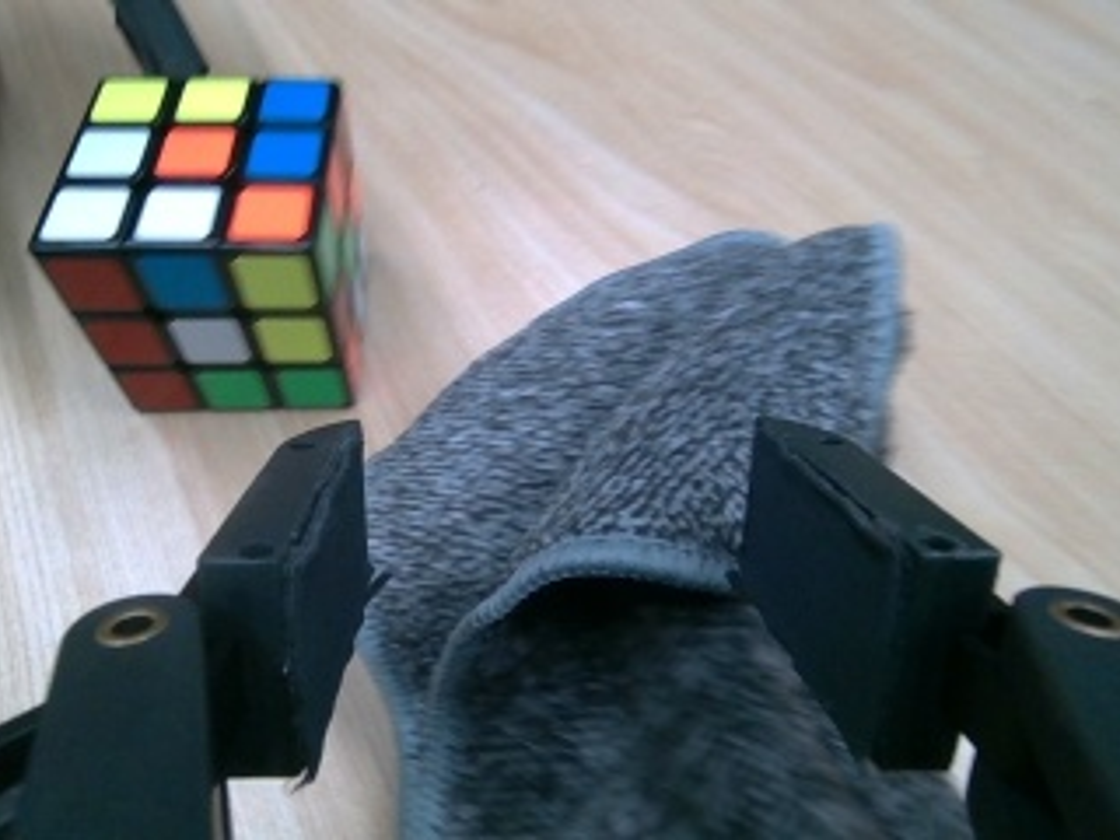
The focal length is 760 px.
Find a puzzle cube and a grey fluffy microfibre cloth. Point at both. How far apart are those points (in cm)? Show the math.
Puzzle cube: pixel (197, 236), depth ≈ 14.7 cm
Grey fluffy microfibre cloth: pixel (610, 715), depth ≈ 12.4 cm
Gap across the image ≈ 11.4 cm
Depth gap = 14.7 − 12.4 = 2.3 cm
Total distance = √(gap across the image² + depth gap²) = √(11.4² + 2.3²) = 11.6 cm
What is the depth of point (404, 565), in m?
0.16
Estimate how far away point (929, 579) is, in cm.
6.6
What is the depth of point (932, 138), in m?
0.26
